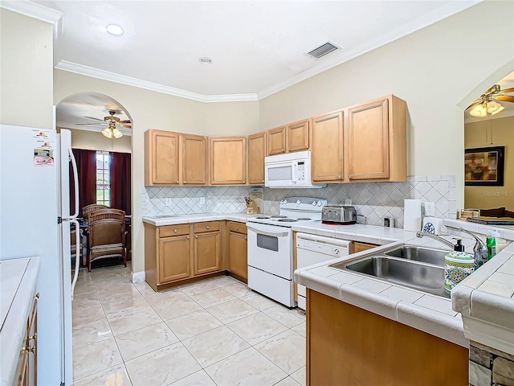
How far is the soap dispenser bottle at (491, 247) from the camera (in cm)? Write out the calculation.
Edge pixels: (491, 230), (491, 259)
Actual span ~ 11.4 cm
Span in pixels = 259 - 230 = 29 px
Focal length ~ 270 px
Distance = focal length * actual span / span in pixels = 270 * 11.4 / 29 = 106.1 cm
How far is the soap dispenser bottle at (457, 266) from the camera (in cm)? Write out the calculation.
Edge pixels: (460, 239), (448, 293)
Actual span ~ 20.8 cm
Span in pixels = sqrt((460 - 448)**2 + (293 - 239)**2) = 55 px
Distance = focal length * actual span / span in pixels = 270 * 20.8 / 55 = 102.1 cm
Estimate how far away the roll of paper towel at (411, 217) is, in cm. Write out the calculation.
Edge pixels: (412, 199), (412, 231)
Actual span ~ 29.9 cm
Span in pixels = 231 - 199 = 32 px
Distance = focal length * actual span / span in pixels = 270 * 29.9 / 32 = 252.3 cm
